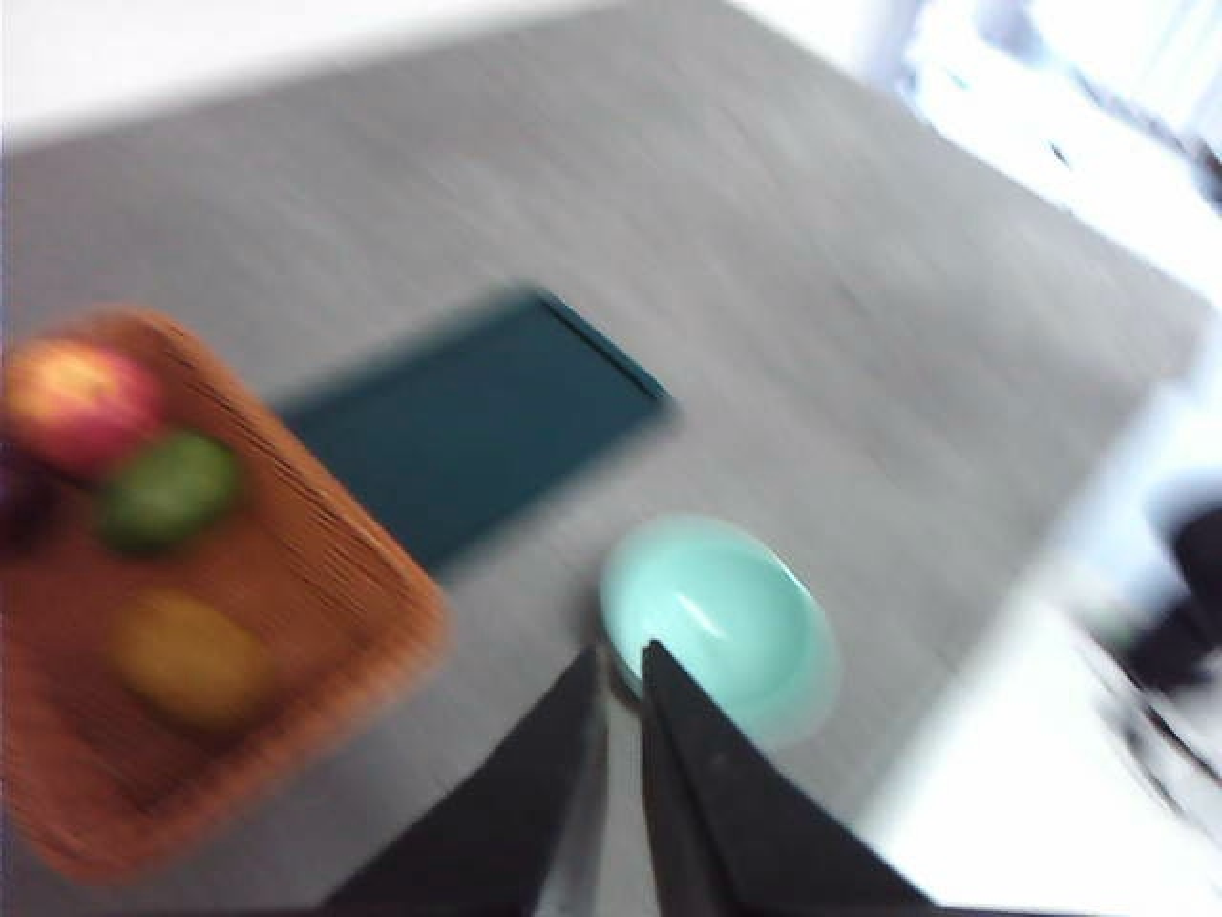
From the camera's view, relative to the bowl at 694,583, the green fruit at 180,482 is on the left.
The direction the wicker basket at 111,791 must move sideways to be horizontally centred in the image is right.
Toward the bowl at 694,583, the wicker basket at 111,791 must move in the image in this vertical direction: up.
Looking at the image, the green fruit at 180,482 is positioned relative to the wicker basket at 111,791 in this vertical direction: up.
